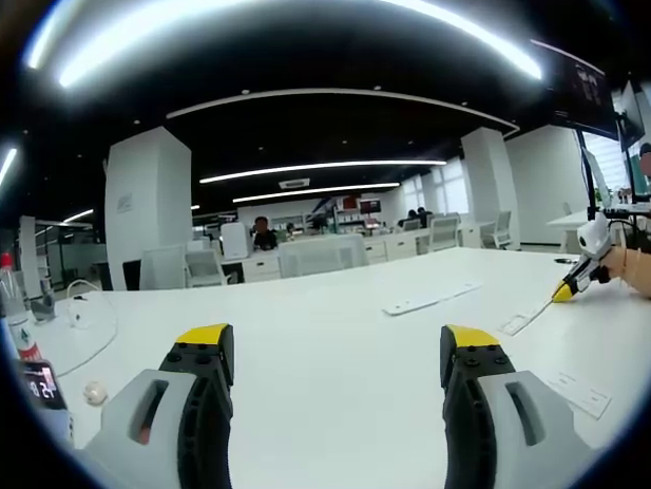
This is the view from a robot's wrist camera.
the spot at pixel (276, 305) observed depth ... 68.9 cm
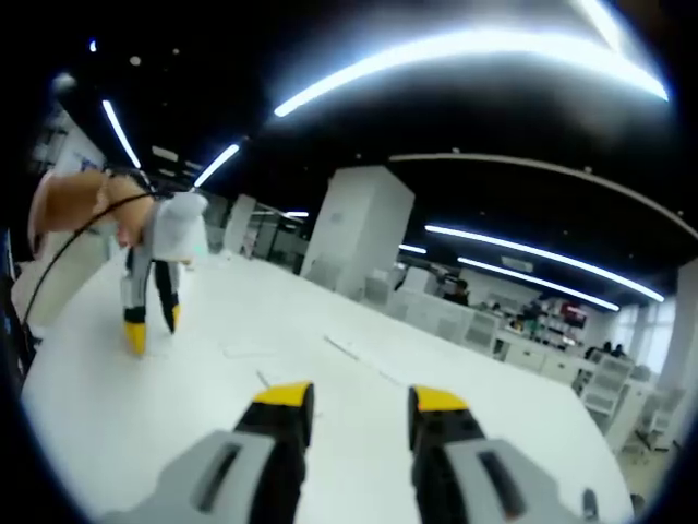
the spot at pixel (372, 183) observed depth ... 316.3 cm
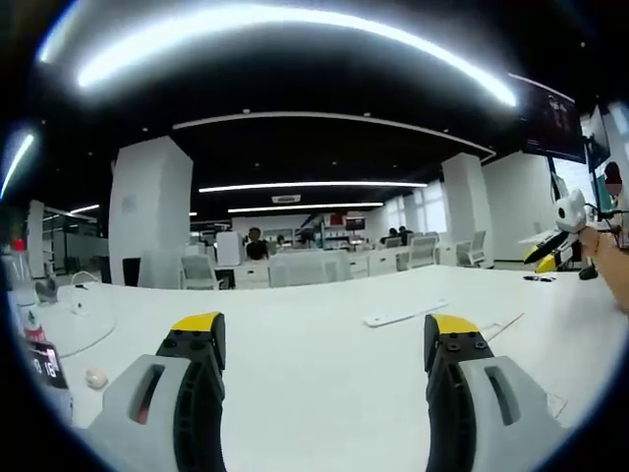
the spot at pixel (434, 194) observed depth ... 479.1 cm
